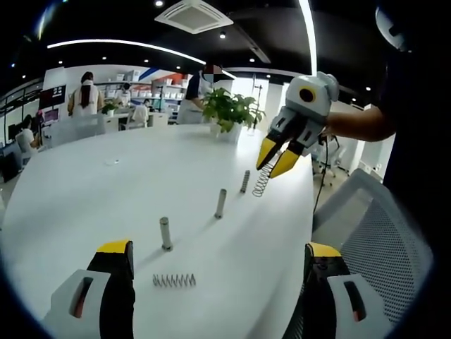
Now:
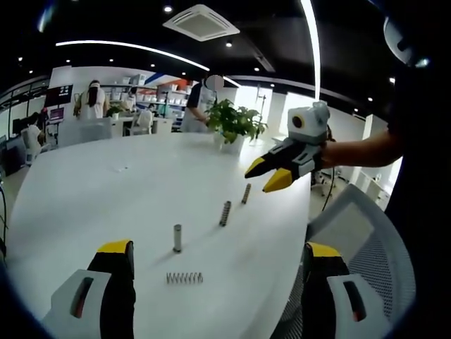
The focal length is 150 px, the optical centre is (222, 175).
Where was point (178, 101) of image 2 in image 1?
[174, 95]
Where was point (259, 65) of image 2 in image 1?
[254, 56]
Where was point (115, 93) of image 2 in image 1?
[110, 90]
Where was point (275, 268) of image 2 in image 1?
[280, 265]
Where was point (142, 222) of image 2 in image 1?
[130, 216]
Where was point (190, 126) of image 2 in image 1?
[186, 118]
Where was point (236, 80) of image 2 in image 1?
[231, 72]
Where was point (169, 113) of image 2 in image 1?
[165, 107]
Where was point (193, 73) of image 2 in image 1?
[187, 66]
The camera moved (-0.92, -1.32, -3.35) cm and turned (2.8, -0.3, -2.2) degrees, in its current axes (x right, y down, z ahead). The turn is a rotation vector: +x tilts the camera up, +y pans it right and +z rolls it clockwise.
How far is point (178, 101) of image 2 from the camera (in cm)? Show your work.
Same point in image 1: (174, 95)
Lens distortion: too large to triangulate
Estimated depth ~ 449.4 cm
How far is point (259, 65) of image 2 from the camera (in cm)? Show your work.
Same point in image 1: (254, 56)
Lens distortion: too large to triangulate
Estimated depth ~ 387.3 cm
